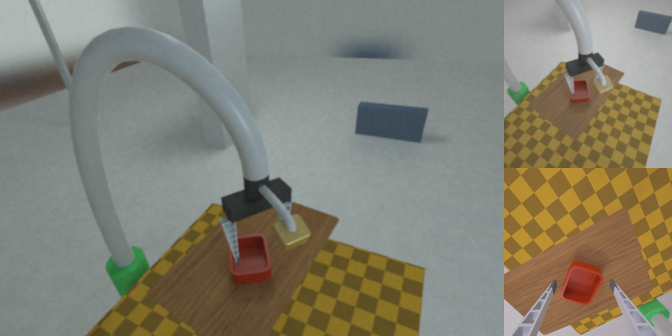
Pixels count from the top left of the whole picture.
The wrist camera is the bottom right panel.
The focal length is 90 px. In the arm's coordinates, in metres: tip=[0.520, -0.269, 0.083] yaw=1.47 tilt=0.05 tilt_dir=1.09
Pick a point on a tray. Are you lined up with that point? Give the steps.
Tray: at (581, 283)
Spot straight below the gripper: (581, 259)
Error right in the image ≈ -0.001 m
Error up in the image ≈ -0.076 m
Image right, in the arm's axes = (cos(yaw), sin(yaw)) = (cos(1.47), sin(1.47)) = (0.101, 0.995)
Image up, in the arm's axes = (-sin(yaw), cos(yaw)) = (-0.995, 0.101)
Move = error right * image right + error up * image up = -0.001 * (0.101, 0.995) + (-0.076) * (-0.995, 0.101) = (0.076, -0.009) m
Target = tip + move = (0.520, -0.269) + (0.076, -0.009) = (0.596, -0.278) m
Length of the move = sqrt(0.076^2 + (-0.009)^2) = 0.077 m
Lined up (within 0.02 m)? 0.077 >= 0.02, so no
